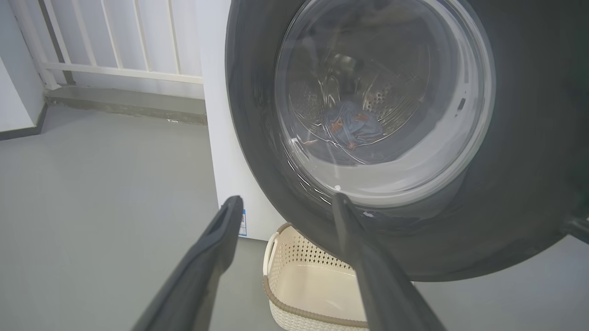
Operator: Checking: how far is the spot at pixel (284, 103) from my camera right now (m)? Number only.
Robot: 0.435
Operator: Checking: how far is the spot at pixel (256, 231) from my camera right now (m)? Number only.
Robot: 0.615
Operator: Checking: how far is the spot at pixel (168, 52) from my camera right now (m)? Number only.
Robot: 1.058
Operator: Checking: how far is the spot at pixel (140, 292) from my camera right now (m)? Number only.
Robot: 0.494
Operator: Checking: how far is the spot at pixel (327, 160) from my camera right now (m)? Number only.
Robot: 0.479
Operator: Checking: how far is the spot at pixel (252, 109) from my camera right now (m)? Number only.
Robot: 0.413
